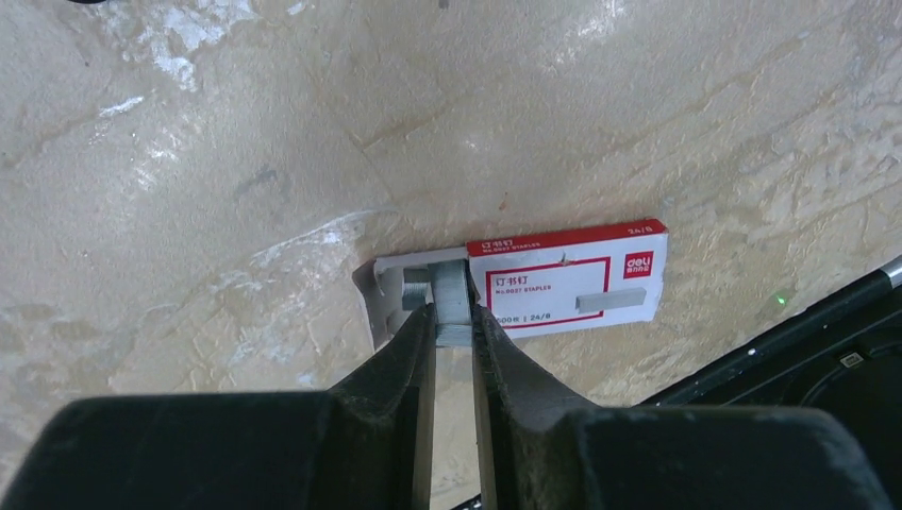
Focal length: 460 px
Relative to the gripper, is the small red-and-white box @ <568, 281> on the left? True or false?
False.
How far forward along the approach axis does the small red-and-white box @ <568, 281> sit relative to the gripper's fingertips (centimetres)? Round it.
2 cm.
